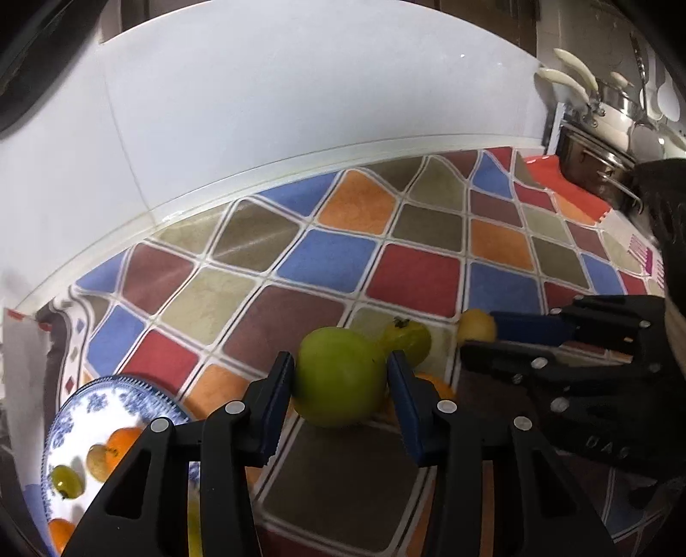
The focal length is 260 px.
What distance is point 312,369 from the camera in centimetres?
10.7

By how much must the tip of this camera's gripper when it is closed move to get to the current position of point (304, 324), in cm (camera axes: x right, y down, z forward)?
(-2.3, -1.3, 4.6)

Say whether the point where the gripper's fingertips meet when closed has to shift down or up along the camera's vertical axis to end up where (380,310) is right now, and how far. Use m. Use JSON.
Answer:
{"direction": "up", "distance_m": 0.021}

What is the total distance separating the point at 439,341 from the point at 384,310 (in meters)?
0.043

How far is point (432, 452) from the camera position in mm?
63

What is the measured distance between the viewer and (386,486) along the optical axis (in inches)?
4.09

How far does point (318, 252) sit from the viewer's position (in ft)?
0.740

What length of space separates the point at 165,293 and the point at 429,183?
0.304 meters

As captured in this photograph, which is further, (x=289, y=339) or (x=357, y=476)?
(x=289, y=339)

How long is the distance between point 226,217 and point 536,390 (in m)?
0.250

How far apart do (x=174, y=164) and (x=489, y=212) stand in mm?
335

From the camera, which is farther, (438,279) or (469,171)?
(469,171)

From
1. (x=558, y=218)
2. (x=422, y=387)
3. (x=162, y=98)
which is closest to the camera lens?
(x=422, y=387)

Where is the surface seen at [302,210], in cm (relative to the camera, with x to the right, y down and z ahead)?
(-3.6, -7.7, 24.2)

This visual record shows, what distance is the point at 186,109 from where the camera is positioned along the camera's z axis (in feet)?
0.512

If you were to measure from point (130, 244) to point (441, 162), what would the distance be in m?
0.351

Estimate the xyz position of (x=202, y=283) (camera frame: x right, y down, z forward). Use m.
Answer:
(-0.121, -0.007, 0.210)

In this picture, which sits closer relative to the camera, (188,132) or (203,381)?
(203,381)

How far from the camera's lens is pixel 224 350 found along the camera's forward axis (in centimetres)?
16.4

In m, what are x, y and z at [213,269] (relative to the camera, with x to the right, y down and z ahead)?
(-0.115, -0.020, 0.221)

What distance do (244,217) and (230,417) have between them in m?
0.191

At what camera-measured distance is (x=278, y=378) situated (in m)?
0.097

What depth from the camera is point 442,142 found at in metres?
0.297

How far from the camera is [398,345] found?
5.36 inches

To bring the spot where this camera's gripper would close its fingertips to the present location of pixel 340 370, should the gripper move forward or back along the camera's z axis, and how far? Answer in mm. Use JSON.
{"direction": "back", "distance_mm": 25}

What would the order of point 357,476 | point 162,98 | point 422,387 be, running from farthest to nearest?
1. point 162,98
2. point 357,476
3. point 422,387

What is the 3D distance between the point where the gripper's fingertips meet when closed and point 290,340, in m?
0.049
